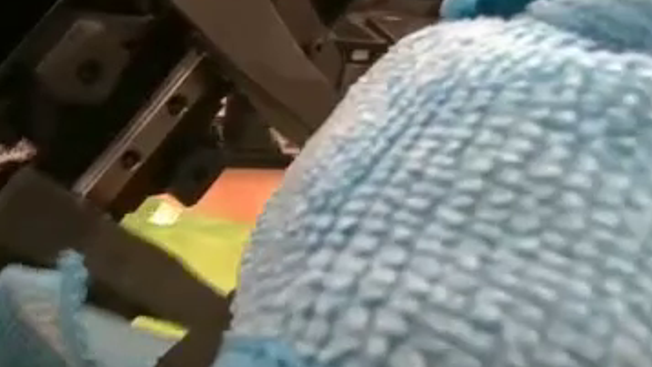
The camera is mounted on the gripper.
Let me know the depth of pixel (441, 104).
approximately 0.074 m
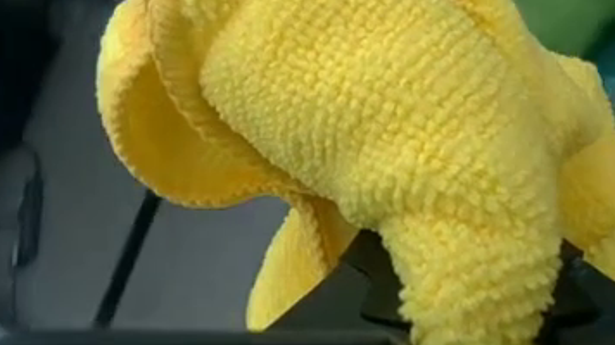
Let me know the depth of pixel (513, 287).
approximately 0.067 m
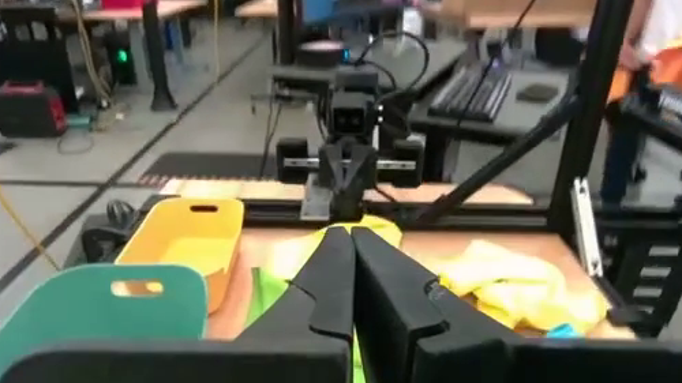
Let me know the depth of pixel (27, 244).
approximately 2.348 m
